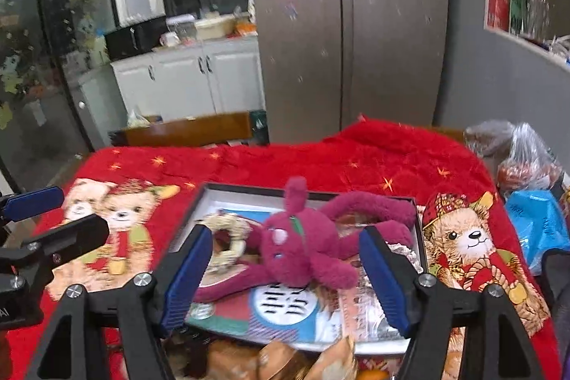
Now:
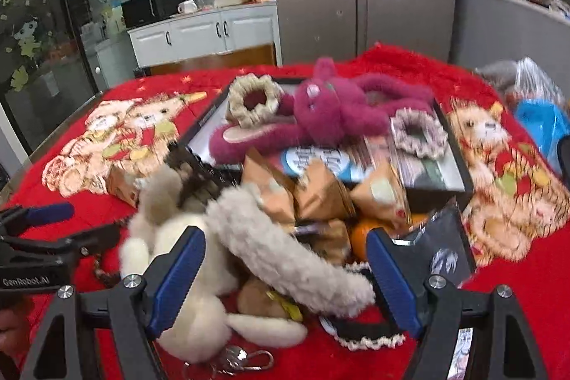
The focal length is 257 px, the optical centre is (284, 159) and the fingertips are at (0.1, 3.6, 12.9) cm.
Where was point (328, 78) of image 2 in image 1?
[297, 211]
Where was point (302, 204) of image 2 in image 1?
out of view
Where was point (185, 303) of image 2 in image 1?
out of view
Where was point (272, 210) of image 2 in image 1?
out of view
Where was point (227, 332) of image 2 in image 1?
out of view
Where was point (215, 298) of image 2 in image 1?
out of view
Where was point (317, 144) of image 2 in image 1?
[286, 283]
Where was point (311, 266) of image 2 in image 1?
out of view
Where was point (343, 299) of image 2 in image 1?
out of view
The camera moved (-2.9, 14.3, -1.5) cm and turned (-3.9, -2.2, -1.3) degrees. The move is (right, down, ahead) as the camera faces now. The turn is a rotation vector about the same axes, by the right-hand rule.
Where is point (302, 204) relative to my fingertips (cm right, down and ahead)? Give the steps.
In image 1: out of view, so can't triangulate
Estimated depth ≈ 18.3 cm
Right of the camera = (x − centre x) × depth / focal length = (302 − 284) × 18.3 / 257 = 1.3 cm
Down from the camera = (y − centre y) × depth / focal length = (204 − 159) × 18.3 / 257 = 3.2 cm
Offset = (right, down, depth) − fingertips = (1.3, 3.2, 18.3) − (0.1, 3.6, 12.9) = (1.2, -0.4, 5.4) cm
Between the fingers? no
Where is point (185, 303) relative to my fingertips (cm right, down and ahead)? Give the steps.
In image 1: out of view, so can't triangulate
Estimated depth ≈ 12.8 cm
Right of the camera ≈ -5.9 cm
Down from the camera ≈ 8.7 cm
Offset = (right, down, depth) − fingertips = (-5.9, 8.7, 12.8) − (0.1, 3.6, 12.9) = (-6.0, 5.1, -0.1) cm
Between the fingers? no
